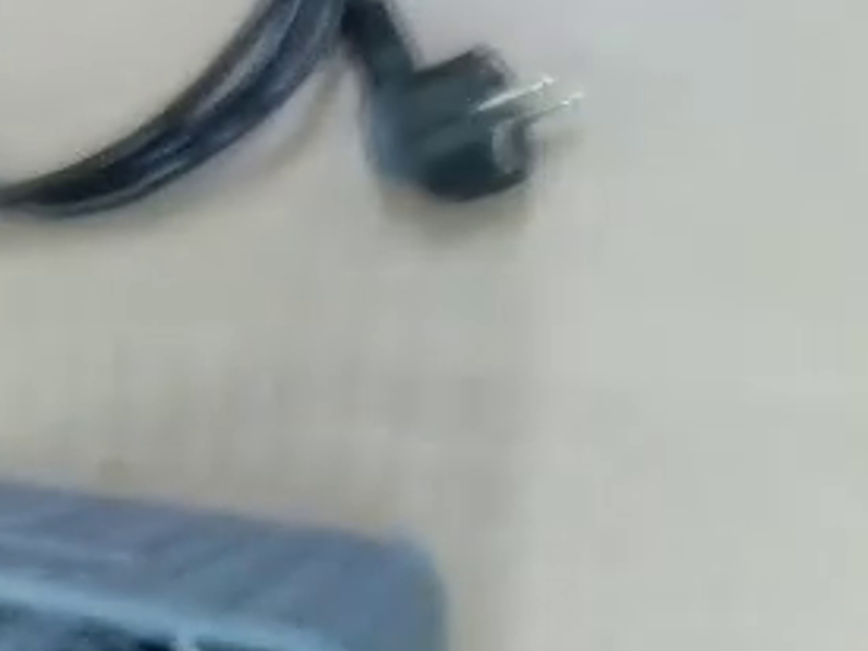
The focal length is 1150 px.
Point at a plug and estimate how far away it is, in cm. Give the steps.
Position in the image: (456, 121)
Opposite edges: (406, 181), (466, 52)
Span in the image = sqrt((466 - 406)**2 + (181 - 52)**2) = 142 px
Physical span ~ 3.6 cm
Depth = focal length * physical span / span in the image = 1150 * 3.6 / 142 = 29.2 cm
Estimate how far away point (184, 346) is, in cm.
31.5
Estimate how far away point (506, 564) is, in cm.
31.6
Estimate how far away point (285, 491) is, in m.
0.32
